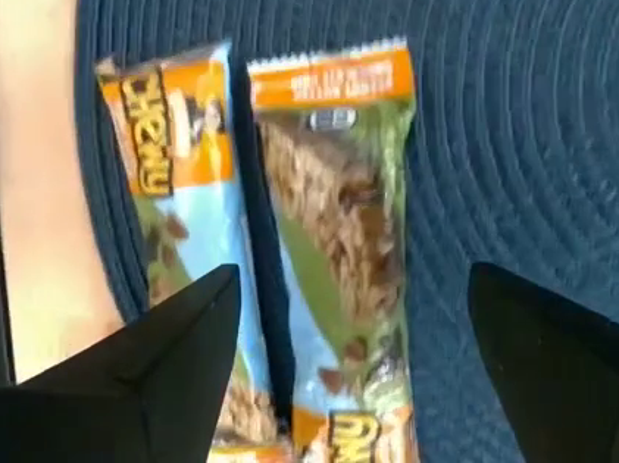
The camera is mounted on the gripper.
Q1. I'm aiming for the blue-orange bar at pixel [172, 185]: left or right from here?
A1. Left

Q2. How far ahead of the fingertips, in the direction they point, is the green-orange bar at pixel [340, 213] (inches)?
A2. 0.5 inches

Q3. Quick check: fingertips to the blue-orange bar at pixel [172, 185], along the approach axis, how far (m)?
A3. 0.023 meters

